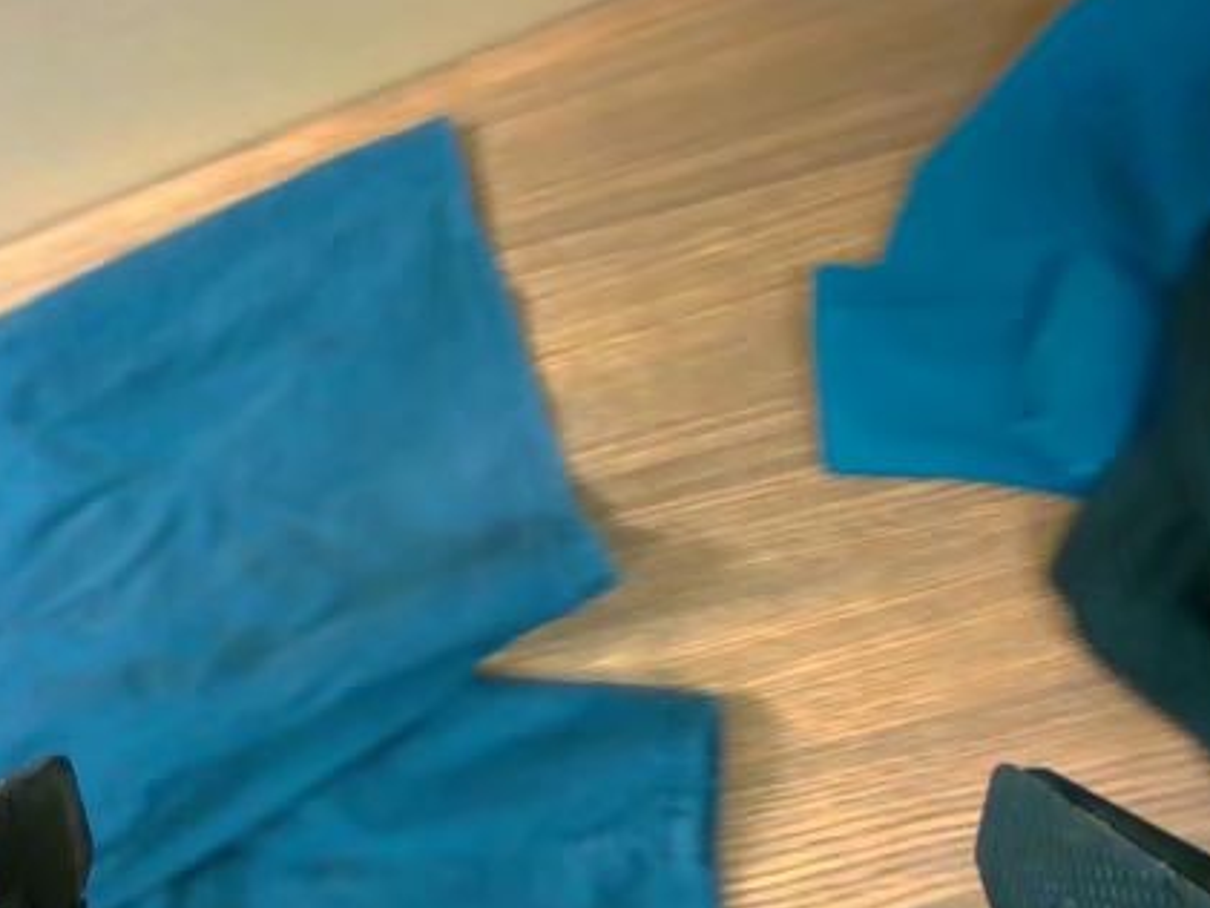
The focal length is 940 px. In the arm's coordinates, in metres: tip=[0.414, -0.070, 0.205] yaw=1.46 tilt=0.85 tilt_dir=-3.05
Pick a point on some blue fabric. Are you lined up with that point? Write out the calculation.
Blue fabric: at (156, 541)
Spot straight below the gripper: (706, 838)
Error right in the picture ~ -0.213 m
Error up in the picture ~ 0.110 m
Picture right, in the arm's axes = (cos(yaw), sin(yaw)) = (cos(1.46), sin(1.46)) = (0.111, 0.994)
Picture up, in the arm's axes = (-sin(yaw), cos(yaw)) = (-0.994, 0.111)
Move = error right * picture right + error up * picture up = -0.213 * (0.111, 0.994) + 0.110 * (-0.994, 0.111) = (-0.133, -0.200) m
Target = tip + move = (0.414, -0.070) + (-0.133, -0.200) = (0.281, -0.270) m
Length of the move = sqrt((-0.133)**2 + (-0.200)**2) = 0.240 m
Lined up (within 0.02 m)? 0.240 >= 0.02, so no
